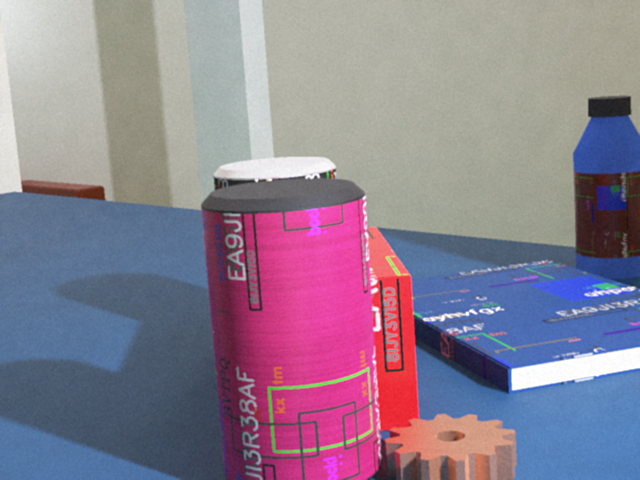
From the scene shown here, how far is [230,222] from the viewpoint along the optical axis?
0.401 m

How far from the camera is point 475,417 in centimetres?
45.9

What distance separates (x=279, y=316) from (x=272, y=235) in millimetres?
31

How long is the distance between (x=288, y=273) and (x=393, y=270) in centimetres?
10.4

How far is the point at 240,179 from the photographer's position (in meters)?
0.613

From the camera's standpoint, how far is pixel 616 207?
0.750m

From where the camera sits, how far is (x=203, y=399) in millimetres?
555

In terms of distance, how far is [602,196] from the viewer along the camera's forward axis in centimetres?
75.2

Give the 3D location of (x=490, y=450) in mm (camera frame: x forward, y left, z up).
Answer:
(421, -68, -84)

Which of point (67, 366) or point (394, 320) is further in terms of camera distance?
point (67, 366)

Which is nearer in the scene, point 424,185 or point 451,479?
point 451,479

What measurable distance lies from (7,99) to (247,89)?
0.418 metres

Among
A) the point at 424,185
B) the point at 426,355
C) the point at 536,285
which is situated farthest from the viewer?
the point at 424,185

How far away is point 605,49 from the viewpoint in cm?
335.2

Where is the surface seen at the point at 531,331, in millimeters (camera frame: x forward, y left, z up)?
(589, -118, -51)

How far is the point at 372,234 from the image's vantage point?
0.590 metres

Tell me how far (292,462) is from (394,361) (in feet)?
0.300

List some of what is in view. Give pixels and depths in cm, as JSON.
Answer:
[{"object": "book", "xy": [530, 324], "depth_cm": 60.4}, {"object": "can", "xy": [293, 329], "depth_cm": 40.2}]
